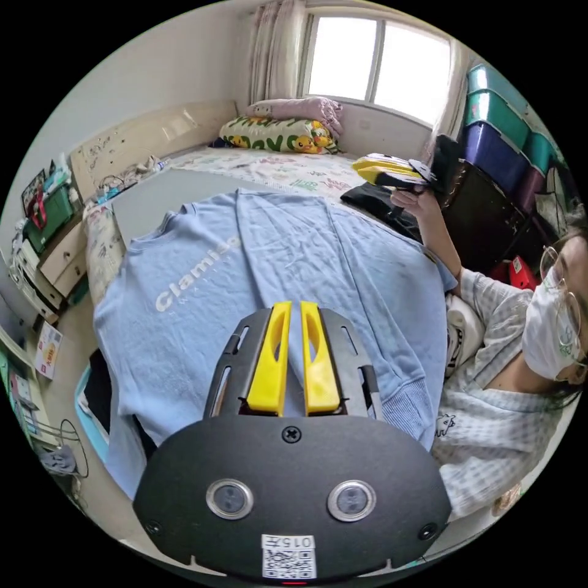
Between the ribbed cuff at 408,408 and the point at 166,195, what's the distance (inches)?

46.8 inches

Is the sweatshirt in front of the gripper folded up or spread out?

The sweatshirt is spread out.

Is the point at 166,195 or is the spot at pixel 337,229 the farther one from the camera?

the point at 166,195

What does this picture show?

A fisheye view of a bedroom shows a gripper with yellow jaws in front of a light blue sweatshirt laid out by a bed, with a masked person at the right.

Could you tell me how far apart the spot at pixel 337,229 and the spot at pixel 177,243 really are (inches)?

18.1 inches

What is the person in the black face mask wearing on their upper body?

The mask is white; a checked shirt.

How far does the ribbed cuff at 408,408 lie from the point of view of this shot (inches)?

8.1 inches

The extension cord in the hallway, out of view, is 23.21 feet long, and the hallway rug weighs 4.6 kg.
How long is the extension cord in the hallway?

The extension cord is 23.21 feet long.

